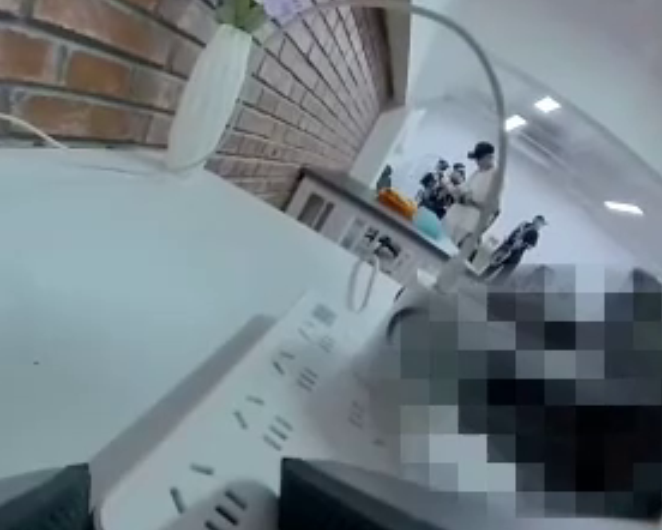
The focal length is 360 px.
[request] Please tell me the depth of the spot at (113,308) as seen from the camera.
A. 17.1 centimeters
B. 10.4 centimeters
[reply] A
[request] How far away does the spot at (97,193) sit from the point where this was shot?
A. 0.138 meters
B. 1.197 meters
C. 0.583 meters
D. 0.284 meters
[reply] D
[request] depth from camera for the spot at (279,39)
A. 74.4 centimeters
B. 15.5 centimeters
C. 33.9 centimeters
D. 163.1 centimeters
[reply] A
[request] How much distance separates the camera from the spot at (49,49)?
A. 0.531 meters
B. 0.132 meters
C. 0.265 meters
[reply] C
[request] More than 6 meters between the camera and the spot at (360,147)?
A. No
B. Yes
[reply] A
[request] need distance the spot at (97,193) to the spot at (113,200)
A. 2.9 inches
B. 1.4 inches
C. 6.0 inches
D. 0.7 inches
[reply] D
